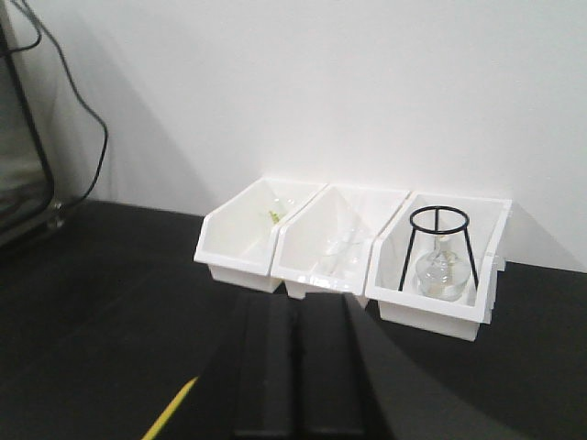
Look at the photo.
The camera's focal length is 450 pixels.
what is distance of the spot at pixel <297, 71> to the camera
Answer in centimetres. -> 79.8 centimetres
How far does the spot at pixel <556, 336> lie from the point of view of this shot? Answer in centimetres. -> 59.0 centimetres
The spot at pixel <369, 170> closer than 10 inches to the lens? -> no
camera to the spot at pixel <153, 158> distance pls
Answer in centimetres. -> 109.0 centimetres
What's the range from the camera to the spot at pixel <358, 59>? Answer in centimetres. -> 73.4 centimetres
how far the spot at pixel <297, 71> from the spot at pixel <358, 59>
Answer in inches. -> 4.6 inches
